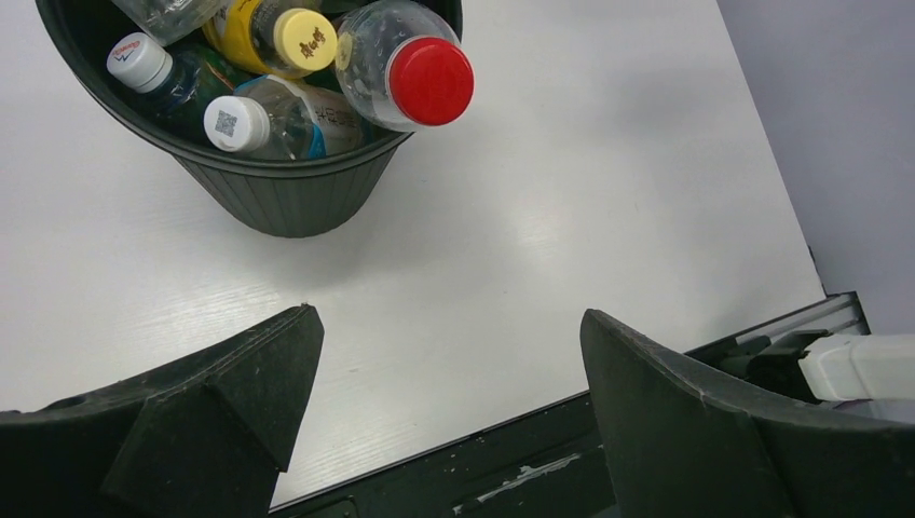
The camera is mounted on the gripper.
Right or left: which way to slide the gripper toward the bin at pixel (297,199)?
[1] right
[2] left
2
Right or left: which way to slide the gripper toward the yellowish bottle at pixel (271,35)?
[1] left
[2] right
1
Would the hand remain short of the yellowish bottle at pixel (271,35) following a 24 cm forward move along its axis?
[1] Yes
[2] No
2
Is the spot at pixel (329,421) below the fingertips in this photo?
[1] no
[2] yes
2
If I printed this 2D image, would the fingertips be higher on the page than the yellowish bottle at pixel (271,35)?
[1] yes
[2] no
2
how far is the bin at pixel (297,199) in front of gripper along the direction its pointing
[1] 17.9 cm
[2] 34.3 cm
1
